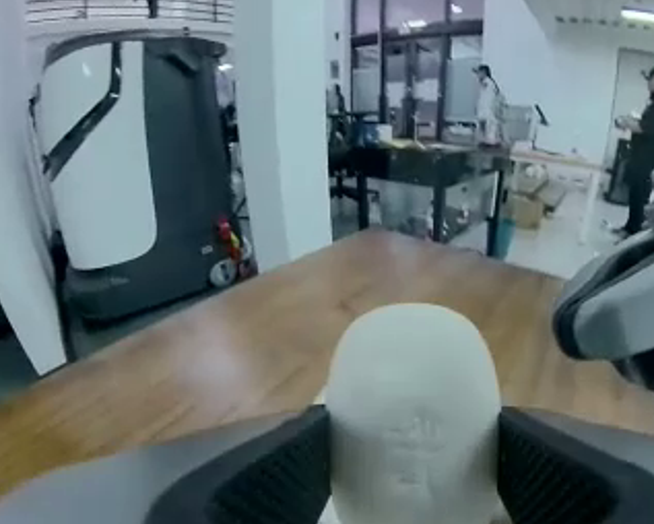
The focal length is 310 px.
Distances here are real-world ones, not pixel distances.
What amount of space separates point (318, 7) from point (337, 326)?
1020 mm

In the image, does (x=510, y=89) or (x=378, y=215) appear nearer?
(x=378, y=215)

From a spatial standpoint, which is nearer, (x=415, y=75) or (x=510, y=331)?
(x=510, y=331)

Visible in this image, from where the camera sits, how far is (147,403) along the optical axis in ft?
1.02

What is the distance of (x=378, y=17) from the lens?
228.11 inches

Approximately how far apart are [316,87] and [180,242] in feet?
2.56

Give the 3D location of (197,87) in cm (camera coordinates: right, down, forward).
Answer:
(-52.9, -66.0, 112.6)

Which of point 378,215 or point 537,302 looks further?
point 378,215

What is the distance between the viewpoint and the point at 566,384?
25.5 cm

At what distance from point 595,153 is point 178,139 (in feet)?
19.50

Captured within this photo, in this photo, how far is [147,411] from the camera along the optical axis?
0.30m

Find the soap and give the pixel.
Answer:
[407,428]

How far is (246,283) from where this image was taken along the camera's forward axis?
520mm

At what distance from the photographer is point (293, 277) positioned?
1.733 feet

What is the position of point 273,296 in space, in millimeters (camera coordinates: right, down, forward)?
(-82, 51, 481)

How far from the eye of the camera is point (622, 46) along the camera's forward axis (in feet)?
9.64

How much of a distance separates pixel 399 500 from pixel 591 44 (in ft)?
21.25

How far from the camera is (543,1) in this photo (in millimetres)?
2759
